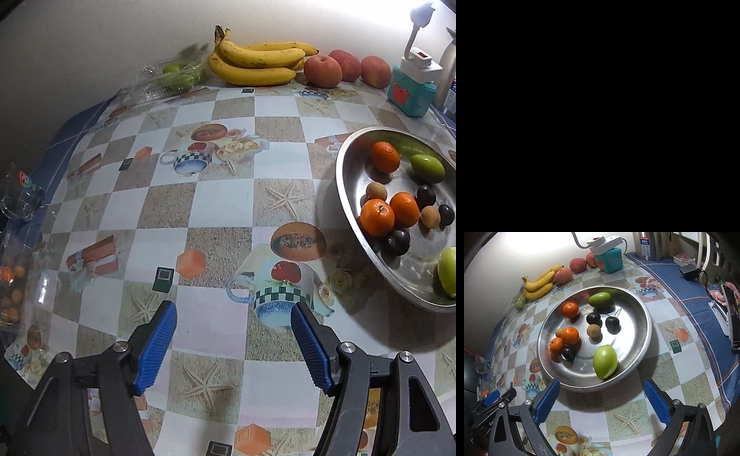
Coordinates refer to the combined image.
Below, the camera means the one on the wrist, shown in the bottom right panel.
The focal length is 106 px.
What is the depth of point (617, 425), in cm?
13.7
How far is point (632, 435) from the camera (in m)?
0.121
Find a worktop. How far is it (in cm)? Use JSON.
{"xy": [662, 370], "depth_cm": 15.3}
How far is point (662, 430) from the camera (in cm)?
11.1
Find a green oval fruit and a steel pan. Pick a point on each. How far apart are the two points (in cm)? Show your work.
Green oval fruit: pixel (605, 359), depth ≈ 15.0 cm
Steel pan: pixel (638, 342), depth ≈ 17.9 cm
Offset across the image ≈ 6.5 cm
Depth offset = 17.9 - 15.0 = 2.9 cm
Total distance = sqrt(offset across the image^2 + depth offset^2) = sqrt(6.5^2 + 2.9^2) = 7.1 cm
